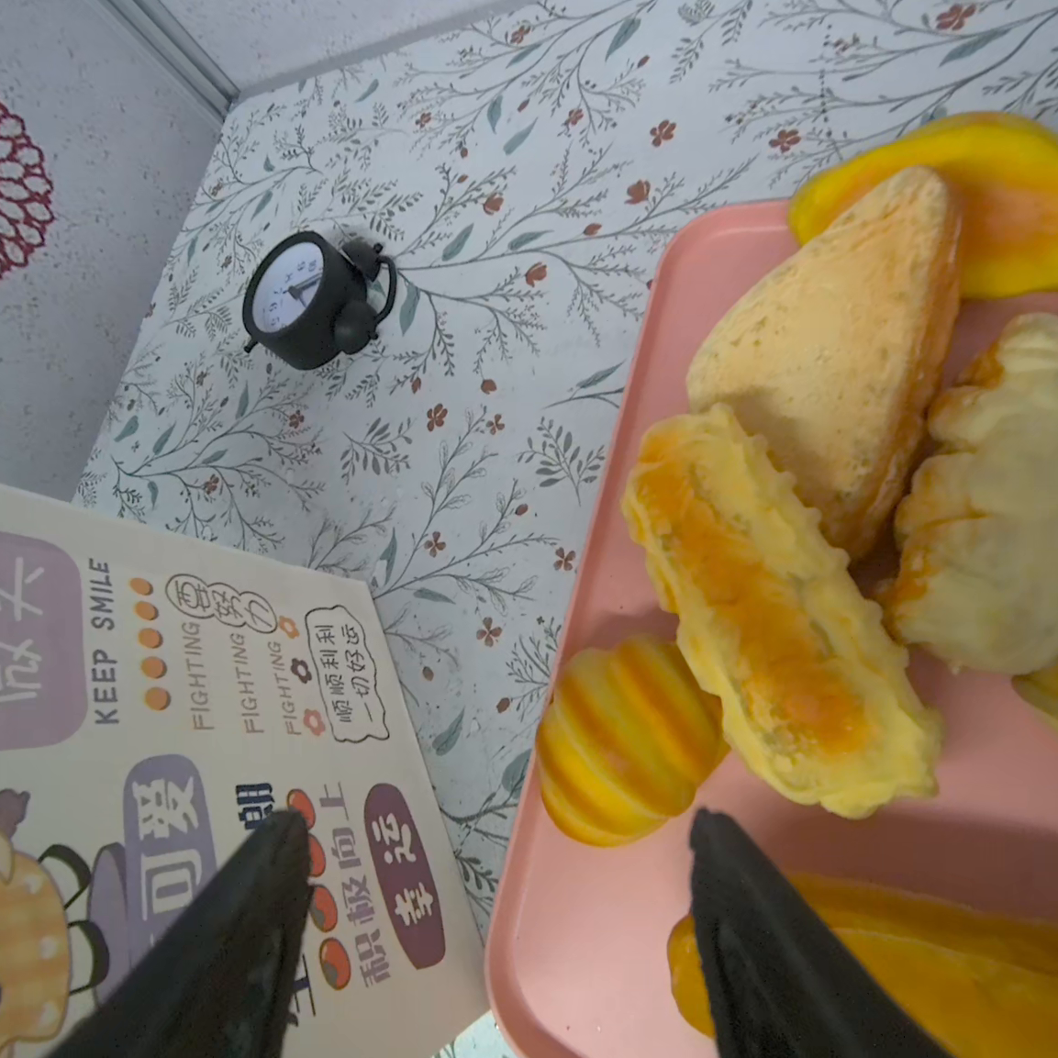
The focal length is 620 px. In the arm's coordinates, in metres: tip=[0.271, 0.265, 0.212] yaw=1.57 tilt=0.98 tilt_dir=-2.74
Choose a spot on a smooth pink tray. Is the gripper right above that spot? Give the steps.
Smooth pink tray: pixel (1007, 848)
Where the gripper would land: (734, 804)
Offset right in the picture ≈ 0.086 m
Offset up in the picture ≈ -0.012 m
Picture right, in the arm's axes = (cos(yaw), sin(yaw)) = (cos(1.57), sin(1.57)) = (0.001, 1.000)
Picture up, in the arm's axes = (-sin(yaw), cos(yaw)) = (-1.000, 0.001)
Move = offset right * picture right + offset up * picture up = 0.086 * (0.001, 1.000) + (-0.012) * (-1.000, 0.001) = (0.012, 0.086) m
Target = tip + move = (0.271, 0.265) + (0.012, 0.086) = (0.283, 0.351) m
Distance to move = sqrt(0.012^2 + 0.086^2) = 0.087 m
Lined up (within 0.02 m)? 0.087 >= 0.02, so no
